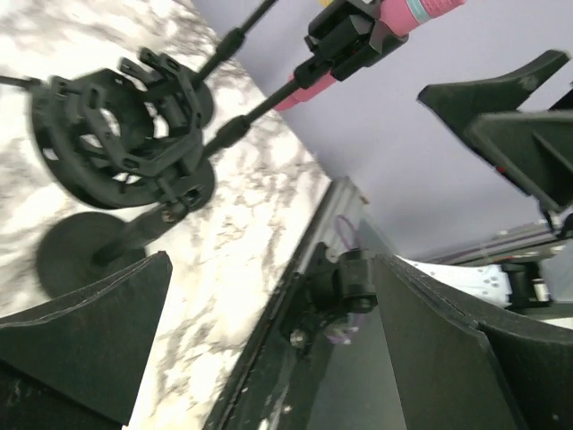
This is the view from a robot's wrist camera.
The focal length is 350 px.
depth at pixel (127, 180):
0.207 meters
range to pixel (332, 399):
0.550 meters
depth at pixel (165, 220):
0.252 meters
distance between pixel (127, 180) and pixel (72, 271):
0.193 meters
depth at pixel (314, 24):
0.271 meters
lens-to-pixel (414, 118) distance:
0.653 meters
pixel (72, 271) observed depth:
0.341 meters
